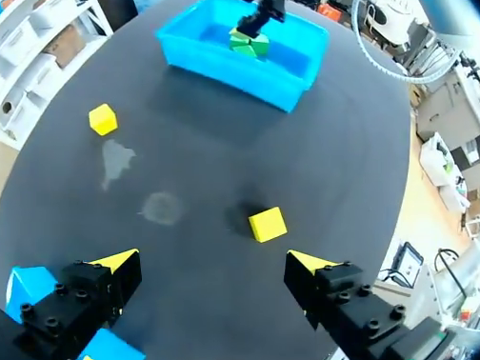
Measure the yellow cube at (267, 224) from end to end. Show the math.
Physical size: about 3.5 cm
Edge pixels: (252, 230), (283, 219)
Size in pixels = sqrt((283 - 252)^2 + (230 - 219)^2) = 33 px
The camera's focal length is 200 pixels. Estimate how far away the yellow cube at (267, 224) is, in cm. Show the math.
Distance = focal length * physical size / size in pixels = 200 * 3.5 / 33 = 21.2 cm
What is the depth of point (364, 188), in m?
0.24
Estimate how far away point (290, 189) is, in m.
0.24
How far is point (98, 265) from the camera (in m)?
0.08
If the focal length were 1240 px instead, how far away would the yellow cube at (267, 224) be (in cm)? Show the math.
Distance = focal length * physical size / size in pixels = 1240 * 3.5 / 33 = 131.5 cm
